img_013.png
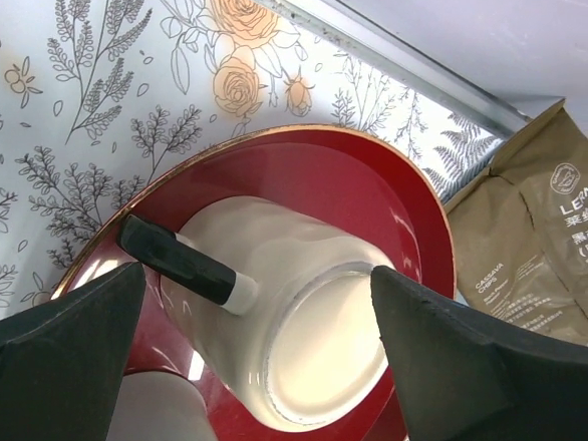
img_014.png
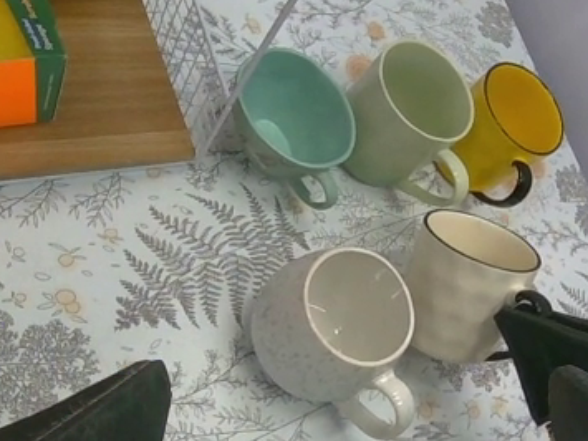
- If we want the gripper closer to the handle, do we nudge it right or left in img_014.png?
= right
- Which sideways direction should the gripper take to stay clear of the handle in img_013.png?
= right
